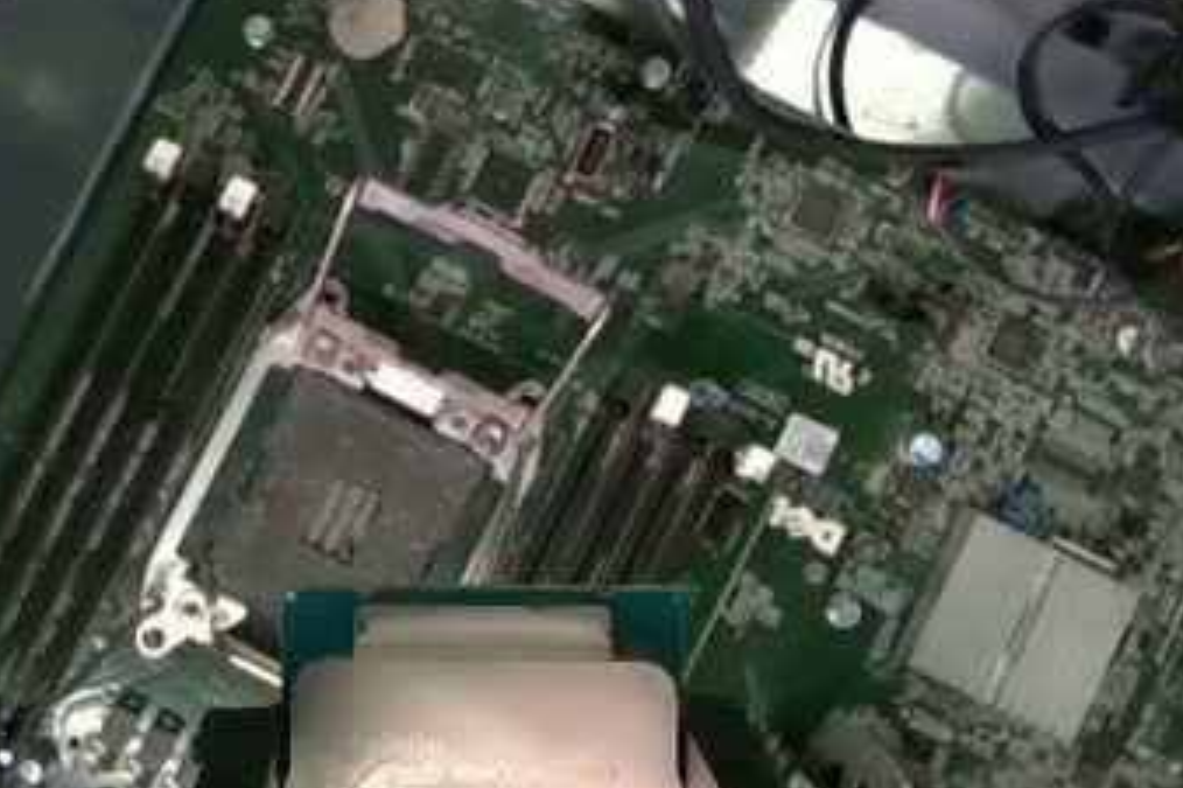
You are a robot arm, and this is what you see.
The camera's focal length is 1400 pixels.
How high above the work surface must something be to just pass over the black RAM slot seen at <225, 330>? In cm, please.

Its top is 2.2 cm up.

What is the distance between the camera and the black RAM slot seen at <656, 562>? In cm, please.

It's about 33.6 cm away.

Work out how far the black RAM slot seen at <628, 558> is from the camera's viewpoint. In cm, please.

I'd say 33.7 cm.

